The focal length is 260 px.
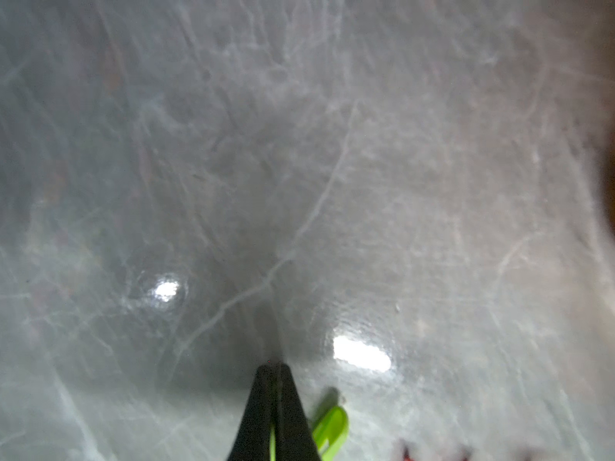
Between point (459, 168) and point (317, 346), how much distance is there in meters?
0.07

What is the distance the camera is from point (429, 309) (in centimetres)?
9.8

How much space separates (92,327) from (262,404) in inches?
2.52

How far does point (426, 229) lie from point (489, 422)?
3.21 inches

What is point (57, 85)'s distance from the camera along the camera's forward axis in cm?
6.7

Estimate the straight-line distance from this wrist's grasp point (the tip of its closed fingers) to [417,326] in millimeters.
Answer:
54

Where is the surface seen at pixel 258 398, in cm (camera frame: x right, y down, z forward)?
(-1.5, 4.7, 7.5)

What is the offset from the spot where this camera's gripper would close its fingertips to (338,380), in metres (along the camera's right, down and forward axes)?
(0.022, 0.002, 0.004)

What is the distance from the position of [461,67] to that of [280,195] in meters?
0.07

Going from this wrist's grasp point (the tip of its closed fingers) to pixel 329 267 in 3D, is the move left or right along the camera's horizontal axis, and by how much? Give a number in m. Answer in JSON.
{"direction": "right", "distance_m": 0.018}

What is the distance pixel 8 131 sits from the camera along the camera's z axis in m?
0.07

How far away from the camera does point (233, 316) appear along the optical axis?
88 mm

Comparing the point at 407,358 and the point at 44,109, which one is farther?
the point at 407,358

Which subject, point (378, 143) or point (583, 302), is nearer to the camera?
point (378, 143)

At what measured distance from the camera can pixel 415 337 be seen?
10.0 centimetres

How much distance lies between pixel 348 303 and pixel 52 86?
11.2cm

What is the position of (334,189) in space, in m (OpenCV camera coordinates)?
(0.008, -0.012, 0.085)

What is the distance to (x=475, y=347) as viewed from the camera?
10.4cm

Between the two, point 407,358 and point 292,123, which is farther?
point 407,358

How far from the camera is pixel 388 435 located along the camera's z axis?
10.6 centimetres

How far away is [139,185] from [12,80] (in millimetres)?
44

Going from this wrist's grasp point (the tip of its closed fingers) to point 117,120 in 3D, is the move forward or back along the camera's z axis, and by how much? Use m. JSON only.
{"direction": "back", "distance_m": 0.023}

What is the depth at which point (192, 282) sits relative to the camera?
0.08 metres

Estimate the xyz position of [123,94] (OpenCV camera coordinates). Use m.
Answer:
(-0.054, -0.038, 0.070)

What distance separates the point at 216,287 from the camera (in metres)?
0.09
